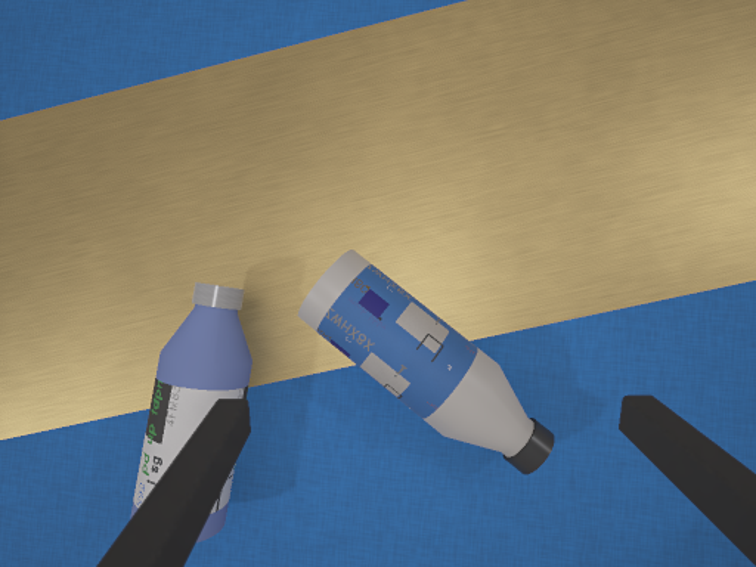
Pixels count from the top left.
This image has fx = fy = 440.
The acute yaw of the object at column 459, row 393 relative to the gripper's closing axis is 39 deg.
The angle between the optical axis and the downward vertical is 5 deg.
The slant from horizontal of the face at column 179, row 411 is 2 deg.
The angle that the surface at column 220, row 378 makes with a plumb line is 47 deg.
